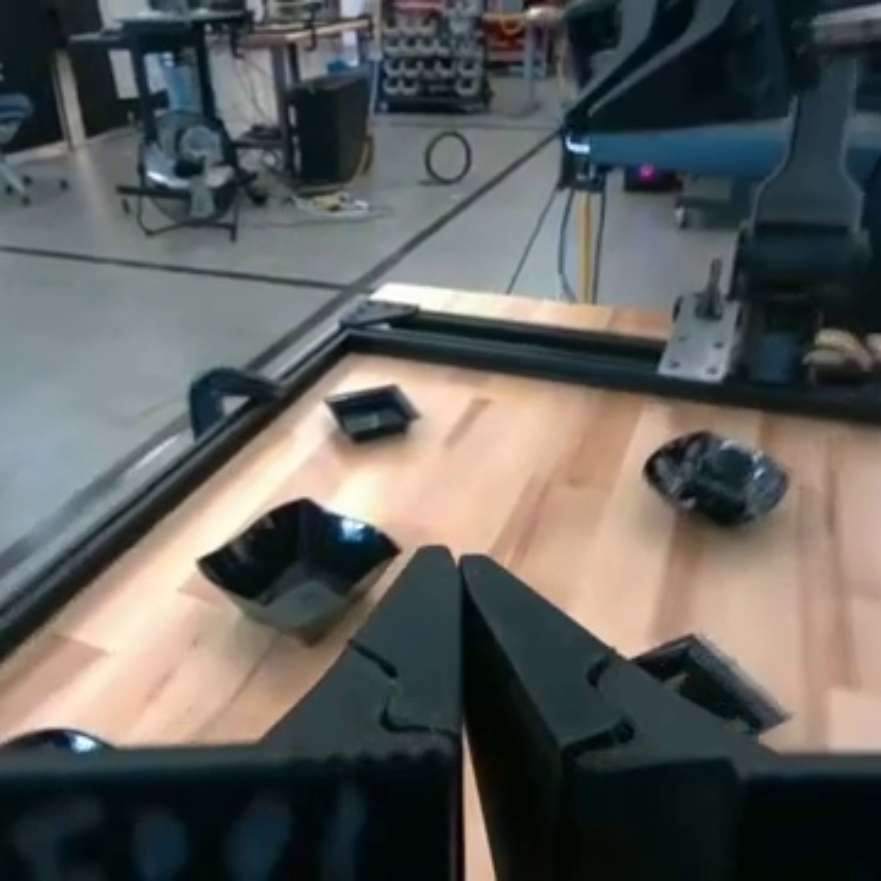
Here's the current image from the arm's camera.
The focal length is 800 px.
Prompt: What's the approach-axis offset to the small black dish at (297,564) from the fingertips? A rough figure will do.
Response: 12 in

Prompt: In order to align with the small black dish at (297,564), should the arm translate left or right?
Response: Left

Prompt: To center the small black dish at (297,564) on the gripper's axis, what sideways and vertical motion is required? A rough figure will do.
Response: Left: 3 in and down: 7 in

